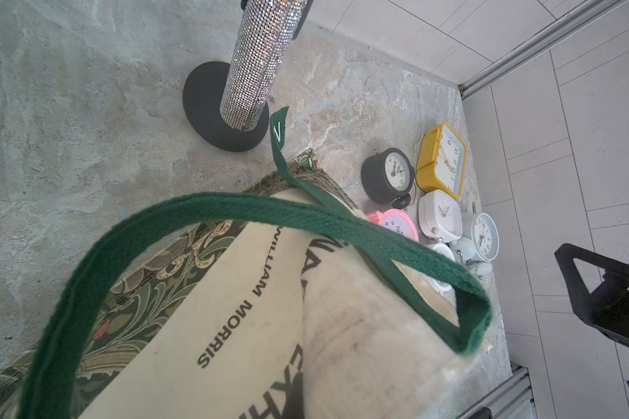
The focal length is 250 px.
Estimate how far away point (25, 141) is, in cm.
23.9
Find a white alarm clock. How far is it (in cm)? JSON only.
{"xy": [438, 209], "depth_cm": 51.0}
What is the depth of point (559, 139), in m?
0.568
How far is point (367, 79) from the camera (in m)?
0.501
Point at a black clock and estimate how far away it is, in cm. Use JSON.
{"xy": [388, 171], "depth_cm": 45.7}
